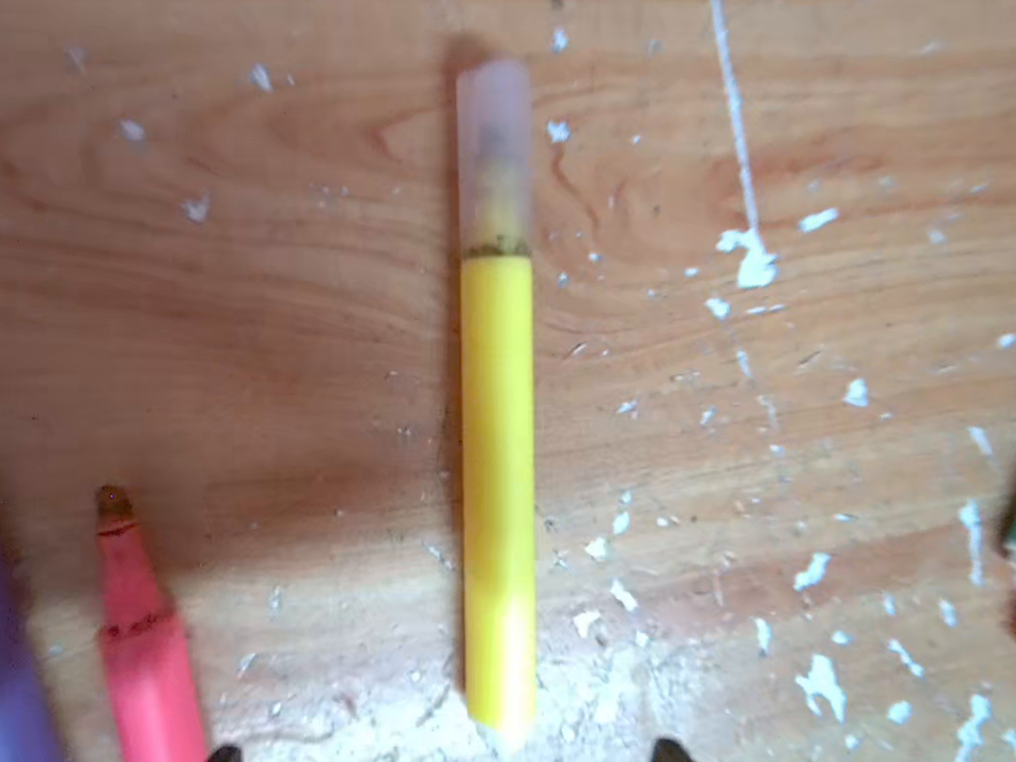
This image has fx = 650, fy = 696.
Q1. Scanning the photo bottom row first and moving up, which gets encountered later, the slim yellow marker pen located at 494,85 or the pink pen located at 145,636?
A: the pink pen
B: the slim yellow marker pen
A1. B

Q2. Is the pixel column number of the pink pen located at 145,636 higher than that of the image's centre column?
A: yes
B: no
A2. B

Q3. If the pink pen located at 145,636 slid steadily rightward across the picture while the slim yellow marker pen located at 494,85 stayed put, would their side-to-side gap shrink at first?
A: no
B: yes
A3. B

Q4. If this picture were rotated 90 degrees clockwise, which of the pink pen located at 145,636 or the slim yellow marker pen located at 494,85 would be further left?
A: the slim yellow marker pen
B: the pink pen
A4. B

